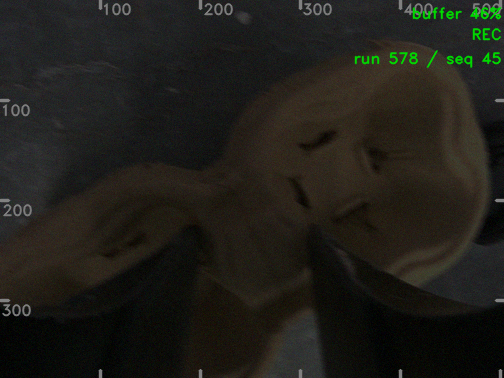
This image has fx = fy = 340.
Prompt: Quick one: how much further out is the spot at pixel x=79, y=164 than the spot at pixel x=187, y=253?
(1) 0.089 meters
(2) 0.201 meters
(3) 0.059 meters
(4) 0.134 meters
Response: (3) 0.059 meters

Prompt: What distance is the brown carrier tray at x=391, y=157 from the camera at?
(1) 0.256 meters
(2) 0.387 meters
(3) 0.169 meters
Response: (3) 0.169 meters

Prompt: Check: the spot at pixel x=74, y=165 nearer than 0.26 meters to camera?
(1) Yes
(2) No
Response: (1) Yes

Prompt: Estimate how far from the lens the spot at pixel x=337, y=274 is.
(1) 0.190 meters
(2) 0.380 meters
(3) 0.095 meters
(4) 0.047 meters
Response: (3) 0.095 meters

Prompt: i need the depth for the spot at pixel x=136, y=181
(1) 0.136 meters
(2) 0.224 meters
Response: (1) 0.136 meters

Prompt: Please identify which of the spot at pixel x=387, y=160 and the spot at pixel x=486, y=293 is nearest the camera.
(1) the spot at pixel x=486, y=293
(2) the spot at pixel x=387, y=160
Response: (2) the spot at pixel x=387, y=160

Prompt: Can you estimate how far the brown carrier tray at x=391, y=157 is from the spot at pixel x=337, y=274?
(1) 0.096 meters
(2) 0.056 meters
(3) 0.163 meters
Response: (1) 0.096 meters

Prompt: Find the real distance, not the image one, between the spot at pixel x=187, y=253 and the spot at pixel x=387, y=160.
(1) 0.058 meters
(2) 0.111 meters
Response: (2) 0.111 meters

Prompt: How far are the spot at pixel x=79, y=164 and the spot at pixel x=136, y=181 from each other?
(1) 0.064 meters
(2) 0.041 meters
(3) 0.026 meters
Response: (1) 0.064 meters

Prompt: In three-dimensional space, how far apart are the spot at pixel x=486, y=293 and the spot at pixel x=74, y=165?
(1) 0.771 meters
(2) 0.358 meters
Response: (2) 0.358 meters

